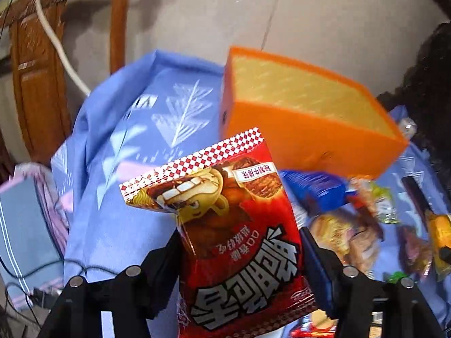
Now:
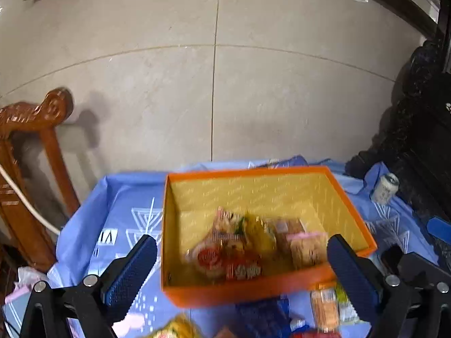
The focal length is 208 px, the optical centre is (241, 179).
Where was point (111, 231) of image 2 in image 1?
[150, 97]
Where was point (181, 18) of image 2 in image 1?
out of view
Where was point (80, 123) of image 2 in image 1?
[140, 5]
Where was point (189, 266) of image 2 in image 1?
hidden
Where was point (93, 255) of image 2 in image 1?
[123, 119]
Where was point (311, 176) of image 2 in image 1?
[348, 88]
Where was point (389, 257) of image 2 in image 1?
[408, 182]
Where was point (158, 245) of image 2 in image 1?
[202, 112]
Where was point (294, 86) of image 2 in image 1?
[342, 18]
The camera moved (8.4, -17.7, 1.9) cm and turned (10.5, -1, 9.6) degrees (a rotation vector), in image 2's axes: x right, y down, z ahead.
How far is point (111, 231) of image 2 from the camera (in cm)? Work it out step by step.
Match in image 1: (150, 97)
Lens distortion: too large to triangulate
Estimated depth ≈ 38.3 cm
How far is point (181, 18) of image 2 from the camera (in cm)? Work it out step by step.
Match in image 1: out of view, so can't triangulate
Estimated depth ≈ 28.5 cm
